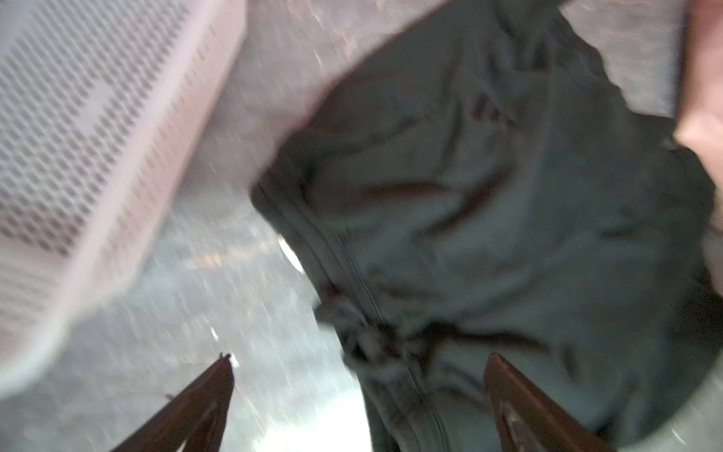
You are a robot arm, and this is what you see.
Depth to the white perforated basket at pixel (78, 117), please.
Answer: 24.1 cm from the camera.
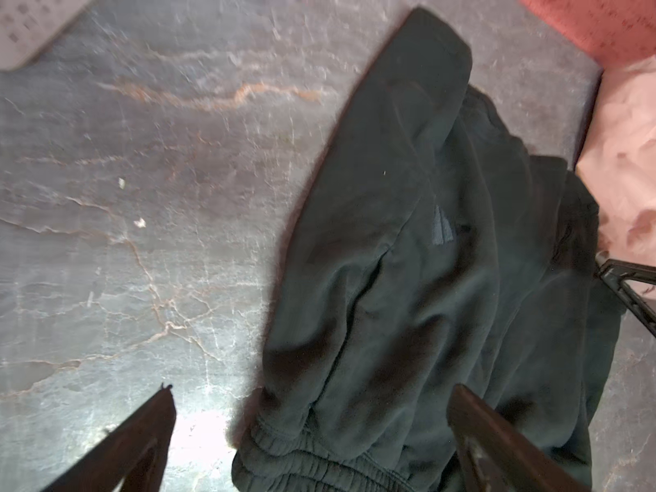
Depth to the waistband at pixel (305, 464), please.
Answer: 22.2 cm from the camera.
